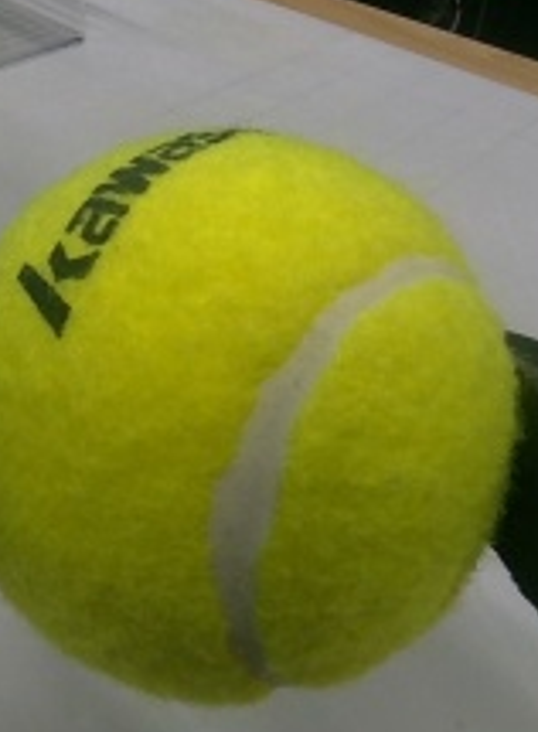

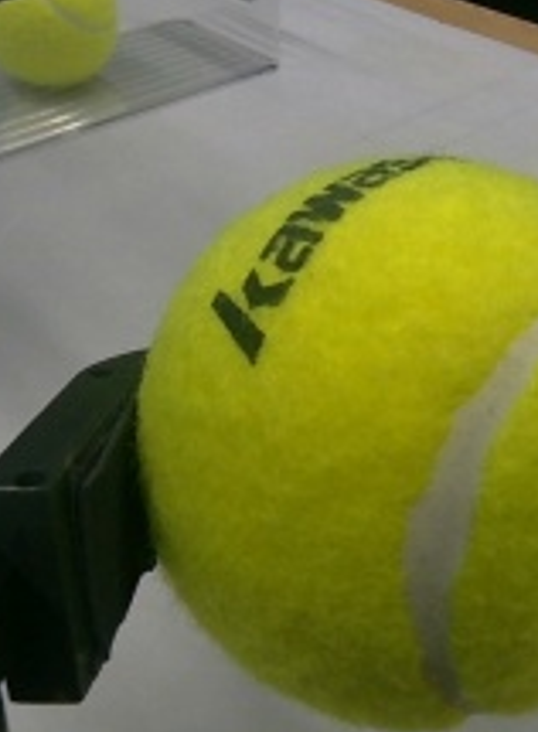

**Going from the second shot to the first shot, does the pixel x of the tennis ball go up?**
No.

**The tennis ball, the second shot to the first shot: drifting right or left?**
Left.

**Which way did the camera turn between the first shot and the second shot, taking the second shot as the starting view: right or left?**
Right.

